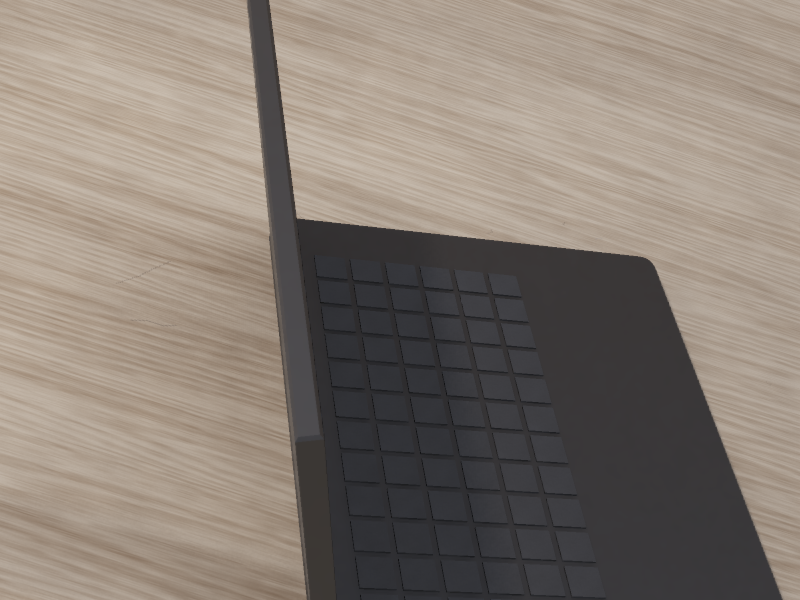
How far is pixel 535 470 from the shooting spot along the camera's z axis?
0.675m

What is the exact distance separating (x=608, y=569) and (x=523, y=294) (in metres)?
0.177

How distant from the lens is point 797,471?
0.739m

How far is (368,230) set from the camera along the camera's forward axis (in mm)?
773

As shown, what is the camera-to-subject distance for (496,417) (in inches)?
27.28

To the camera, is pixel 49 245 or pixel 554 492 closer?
pixel 554 492

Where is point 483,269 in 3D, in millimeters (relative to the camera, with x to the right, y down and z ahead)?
(45, -16, 774)

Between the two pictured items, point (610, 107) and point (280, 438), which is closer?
point (280, 438)

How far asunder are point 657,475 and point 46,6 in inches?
18.10

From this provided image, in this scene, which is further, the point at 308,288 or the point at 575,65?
the point at 575,65

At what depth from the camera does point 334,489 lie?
2.085ft

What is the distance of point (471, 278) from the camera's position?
0.764 m

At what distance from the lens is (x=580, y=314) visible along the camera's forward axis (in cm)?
76.7

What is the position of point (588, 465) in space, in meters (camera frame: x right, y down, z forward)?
(0.090, 0.079, 0.687)

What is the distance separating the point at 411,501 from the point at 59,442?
15.6 centimetres

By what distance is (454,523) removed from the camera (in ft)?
2.096

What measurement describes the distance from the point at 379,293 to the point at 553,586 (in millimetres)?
185
